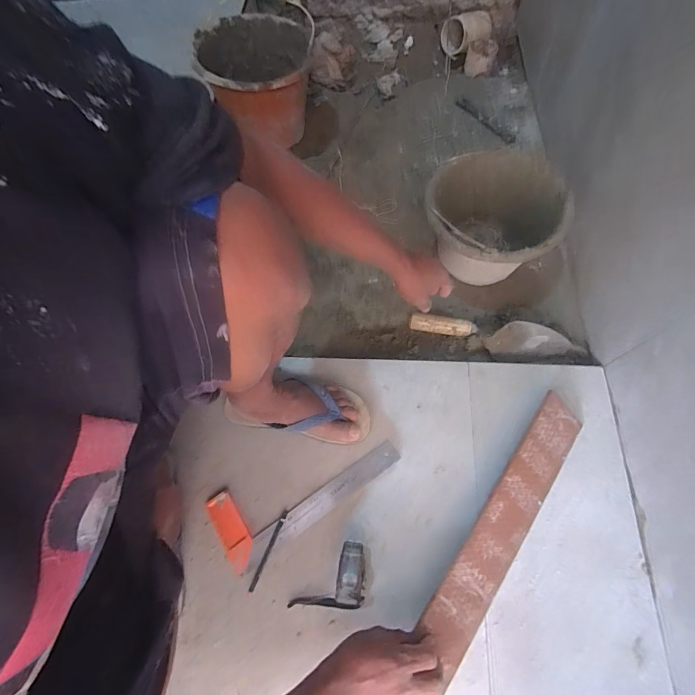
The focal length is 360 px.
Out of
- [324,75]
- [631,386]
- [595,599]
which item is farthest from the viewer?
[324,75]

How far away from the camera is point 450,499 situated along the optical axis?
569 mm

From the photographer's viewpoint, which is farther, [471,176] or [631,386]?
[471,176]

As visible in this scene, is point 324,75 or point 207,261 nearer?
point 207,261

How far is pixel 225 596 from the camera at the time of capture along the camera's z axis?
0.539 m

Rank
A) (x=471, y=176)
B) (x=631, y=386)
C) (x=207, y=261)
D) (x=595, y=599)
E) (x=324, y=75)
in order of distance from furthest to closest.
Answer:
1. (x=324, y=75)
2. (x=471, y=176)
3. (x=631, y=386)
4. (x=595, y=599)
5. (x=207, y=261)

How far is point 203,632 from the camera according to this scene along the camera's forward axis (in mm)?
525

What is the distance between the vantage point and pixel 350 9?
47.33 inches

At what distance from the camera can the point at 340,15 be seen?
3.986 feet

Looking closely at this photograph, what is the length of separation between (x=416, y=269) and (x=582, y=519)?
0.461 metres

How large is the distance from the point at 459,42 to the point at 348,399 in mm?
1211

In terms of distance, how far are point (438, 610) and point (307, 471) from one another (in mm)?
267

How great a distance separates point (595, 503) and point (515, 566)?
0.162 meters

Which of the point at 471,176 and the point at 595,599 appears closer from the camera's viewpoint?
the point at 595,599

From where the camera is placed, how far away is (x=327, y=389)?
2.039ft

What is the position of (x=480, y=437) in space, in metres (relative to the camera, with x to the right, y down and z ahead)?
(0.228, 0.154, 0.607)

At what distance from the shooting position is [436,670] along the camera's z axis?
0.413m

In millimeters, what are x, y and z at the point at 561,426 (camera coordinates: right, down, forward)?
(344, 128, 567)

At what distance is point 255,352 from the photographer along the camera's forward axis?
30.0 cm

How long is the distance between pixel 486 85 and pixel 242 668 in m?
1.467

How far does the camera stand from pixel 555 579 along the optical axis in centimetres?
51.3

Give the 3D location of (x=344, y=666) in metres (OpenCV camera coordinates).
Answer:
(-0.003, 0.367, 0.409)

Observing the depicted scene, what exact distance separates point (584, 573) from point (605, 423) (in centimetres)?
23.5
